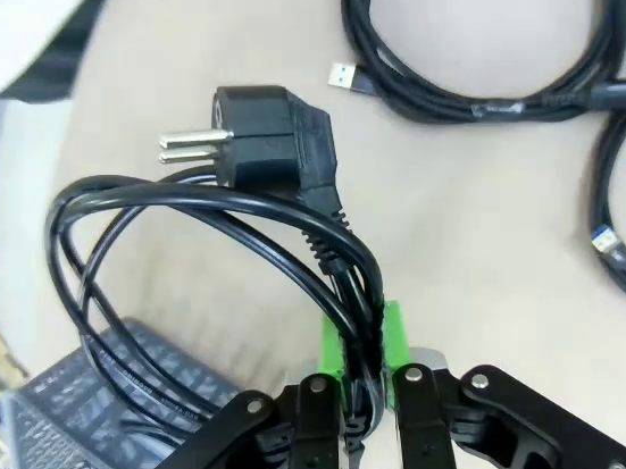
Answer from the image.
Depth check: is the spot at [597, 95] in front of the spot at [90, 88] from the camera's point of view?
yes
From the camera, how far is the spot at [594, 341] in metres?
around 0.223 meters
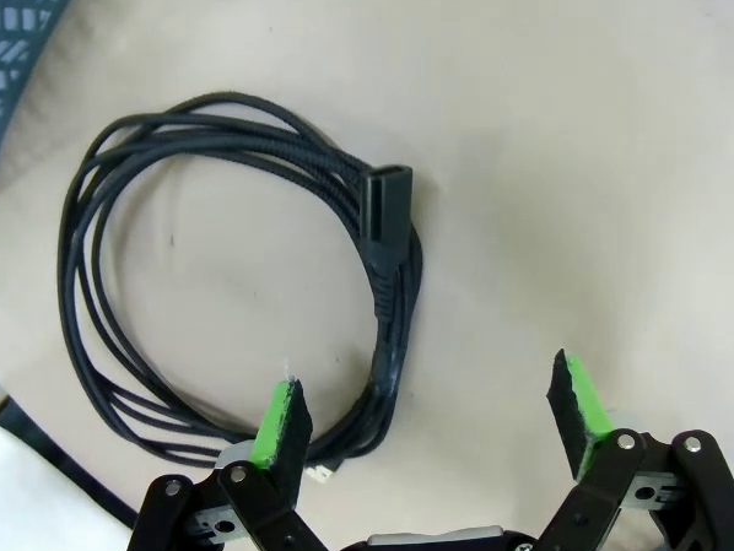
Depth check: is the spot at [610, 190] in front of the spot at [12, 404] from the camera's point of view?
yes
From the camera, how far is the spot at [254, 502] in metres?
around 0.085 meters
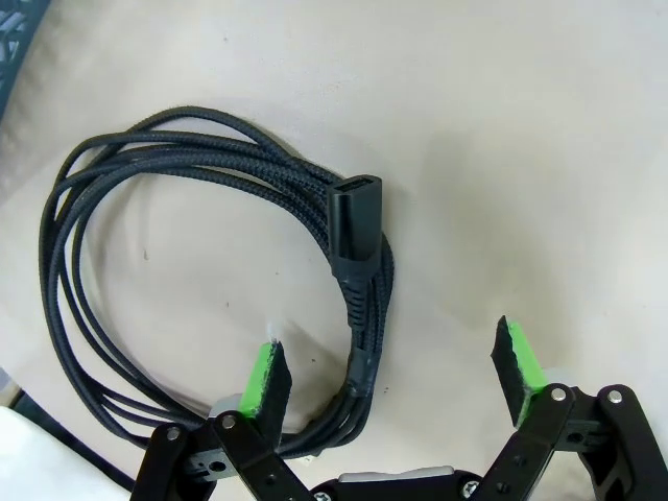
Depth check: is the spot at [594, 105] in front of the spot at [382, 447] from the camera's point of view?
yes
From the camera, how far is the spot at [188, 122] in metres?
around 0.135 meters
